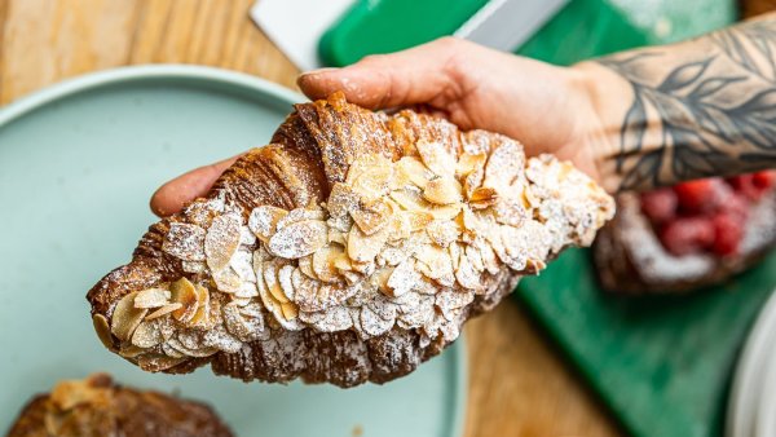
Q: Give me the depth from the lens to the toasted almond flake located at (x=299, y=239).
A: 405 millimeters or so.
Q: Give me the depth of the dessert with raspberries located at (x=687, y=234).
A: 615 millimeters or so.
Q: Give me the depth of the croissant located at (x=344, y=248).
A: 408 millimeters or so.
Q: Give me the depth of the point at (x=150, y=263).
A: 411 millimeters or so.
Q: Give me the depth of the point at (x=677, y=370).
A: 637 millimeters or so.
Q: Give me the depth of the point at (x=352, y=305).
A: 414 millimeters or so.
